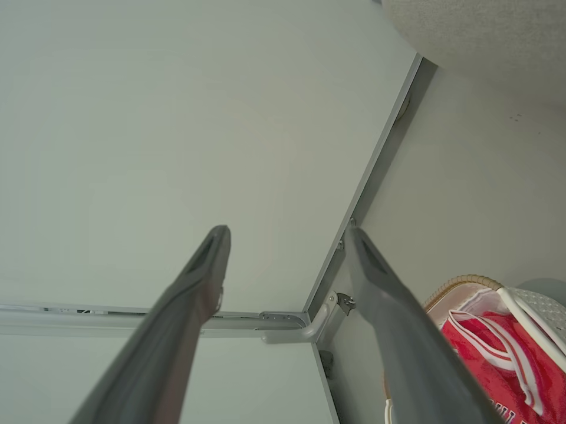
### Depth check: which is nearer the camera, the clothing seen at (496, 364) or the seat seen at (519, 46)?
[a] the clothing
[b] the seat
b

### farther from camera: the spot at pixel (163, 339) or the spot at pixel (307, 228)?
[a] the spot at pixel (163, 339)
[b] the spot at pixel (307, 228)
b

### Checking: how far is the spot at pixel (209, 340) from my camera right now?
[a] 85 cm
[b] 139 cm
a

